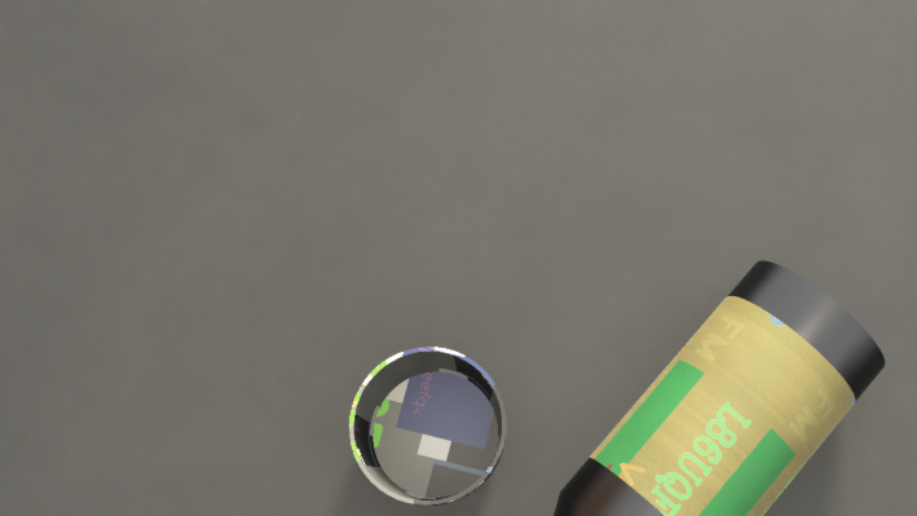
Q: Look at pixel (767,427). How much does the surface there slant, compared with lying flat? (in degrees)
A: About 20°.
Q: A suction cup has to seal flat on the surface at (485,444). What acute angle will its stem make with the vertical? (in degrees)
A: About 0°.
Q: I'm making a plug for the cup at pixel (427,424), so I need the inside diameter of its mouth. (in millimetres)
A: About 45 mm.
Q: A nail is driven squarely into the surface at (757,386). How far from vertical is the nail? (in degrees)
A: About 3°.
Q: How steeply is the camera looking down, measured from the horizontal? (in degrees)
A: About 77°.
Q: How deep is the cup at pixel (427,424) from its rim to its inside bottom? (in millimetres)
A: About 31 mm.
